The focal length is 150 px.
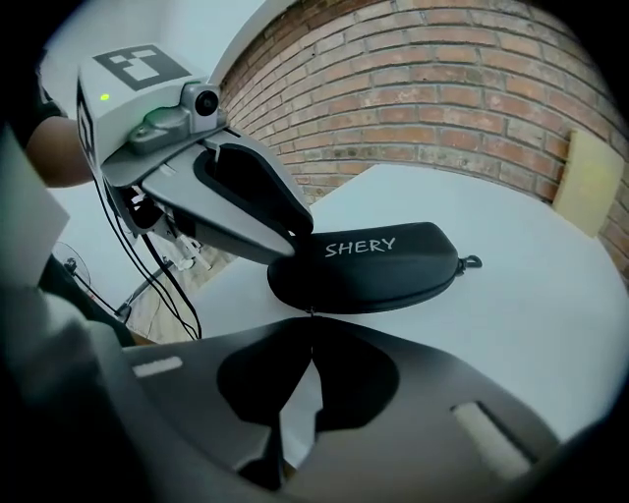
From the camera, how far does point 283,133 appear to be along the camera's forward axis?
0.63 meters

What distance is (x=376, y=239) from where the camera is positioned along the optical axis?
99 mm

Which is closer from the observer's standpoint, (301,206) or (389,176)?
(301,206)

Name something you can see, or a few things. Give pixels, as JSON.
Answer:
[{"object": "glasses case", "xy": [369, 263]}]

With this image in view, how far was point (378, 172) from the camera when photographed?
1.247 ft

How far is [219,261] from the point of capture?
64.08 inches

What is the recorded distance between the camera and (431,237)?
0.09 metres

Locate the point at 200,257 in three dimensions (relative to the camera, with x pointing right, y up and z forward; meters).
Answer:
(-1.308, -0.131, 1.463)

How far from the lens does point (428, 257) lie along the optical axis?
8.2 cm

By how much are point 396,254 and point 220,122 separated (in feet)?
0.53

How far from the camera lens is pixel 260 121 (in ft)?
2.16

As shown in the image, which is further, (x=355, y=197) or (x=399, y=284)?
(x=355, y=197)

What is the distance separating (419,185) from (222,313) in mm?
424

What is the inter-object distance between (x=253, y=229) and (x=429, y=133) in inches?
20.30

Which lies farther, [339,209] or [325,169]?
[325,169]

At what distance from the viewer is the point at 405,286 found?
0.08m

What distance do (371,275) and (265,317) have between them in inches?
4.20

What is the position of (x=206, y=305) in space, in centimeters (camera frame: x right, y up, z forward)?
(-13.5, -7.3, 15.5)
